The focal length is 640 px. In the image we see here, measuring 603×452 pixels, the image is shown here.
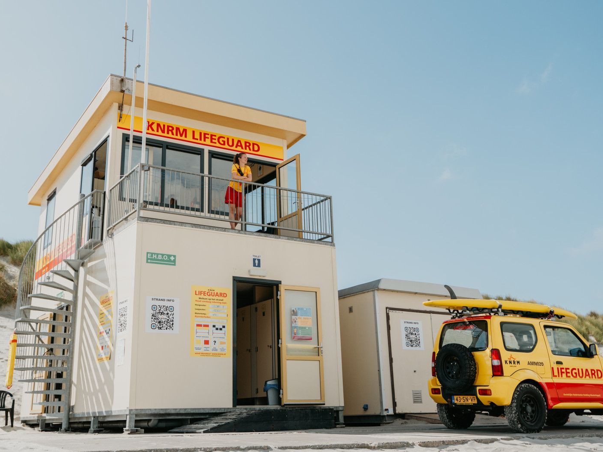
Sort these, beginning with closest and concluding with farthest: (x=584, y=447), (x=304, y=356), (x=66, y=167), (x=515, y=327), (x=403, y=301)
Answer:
(x=584, y=447)
(x=515, y=327)
(x=304, y=356)
(x=403, y=301)
(x=66, y=167)

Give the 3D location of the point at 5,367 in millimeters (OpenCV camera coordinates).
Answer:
(-9718, 4665, 20570)

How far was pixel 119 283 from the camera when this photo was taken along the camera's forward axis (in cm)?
1045

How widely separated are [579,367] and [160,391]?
6.37 m

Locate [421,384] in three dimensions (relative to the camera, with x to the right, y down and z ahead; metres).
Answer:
(2.41, 3.19, 12.90)

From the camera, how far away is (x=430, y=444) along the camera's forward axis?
7.06 metres

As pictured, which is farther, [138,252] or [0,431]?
[0,431]

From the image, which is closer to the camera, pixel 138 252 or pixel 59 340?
pixel 138 252

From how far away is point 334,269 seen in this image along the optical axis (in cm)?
1218

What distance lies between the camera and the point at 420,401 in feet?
42.0

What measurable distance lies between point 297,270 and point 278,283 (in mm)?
511

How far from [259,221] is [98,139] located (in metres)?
3.89

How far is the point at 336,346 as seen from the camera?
11.7 meters

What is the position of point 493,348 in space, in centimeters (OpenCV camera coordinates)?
(267, 170, 899)

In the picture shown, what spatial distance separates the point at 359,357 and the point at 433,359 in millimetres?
3225

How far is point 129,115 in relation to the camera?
1265cm

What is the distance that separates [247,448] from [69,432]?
661 centimetres

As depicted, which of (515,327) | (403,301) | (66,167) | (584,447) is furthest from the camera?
(66,167)

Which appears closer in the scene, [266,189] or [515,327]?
[515,327]

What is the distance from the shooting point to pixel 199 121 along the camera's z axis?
13417 millimetres

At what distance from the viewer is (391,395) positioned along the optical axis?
12.4 m

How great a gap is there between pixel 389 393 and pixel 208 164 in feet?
19.3

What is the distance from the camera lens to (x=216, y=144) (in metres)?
13.5
